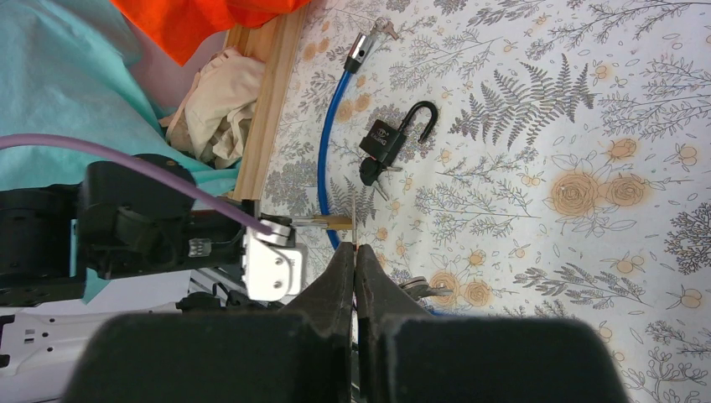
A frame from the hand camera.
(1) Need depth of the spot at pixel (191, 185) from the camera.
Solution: Somewhere near 25.3 centimeters.
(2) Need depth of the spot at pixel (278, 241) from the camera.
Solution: Somewhere near 29.3 centimeters.
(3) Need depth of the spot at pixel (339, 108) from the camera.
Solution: Somewhere near 60.1 centimeters.
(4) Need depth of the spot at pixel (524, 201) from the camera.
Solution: Somewhere near 37.9 centimeters.
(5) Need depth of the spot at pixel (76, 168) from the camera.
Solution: Somewhere near 55.8 centimeters.
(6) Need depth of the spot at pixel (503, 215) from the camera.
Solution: Somewhere near 39.2 centimeters.
